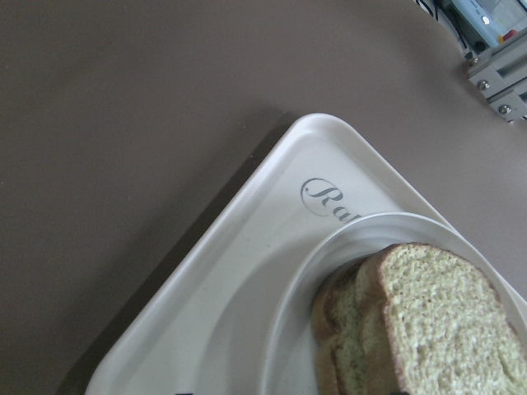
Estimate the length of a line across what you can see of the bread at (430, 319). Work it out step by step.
Actual size ≈ 10.4 cm
Endpoints: (313, 319), (506, 319)
Size in pixels = 506 − 313 = 193 px
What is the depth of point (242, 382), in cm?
18.1
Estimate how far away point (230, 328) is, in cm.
18.6
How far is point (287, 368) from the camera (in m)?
0.192
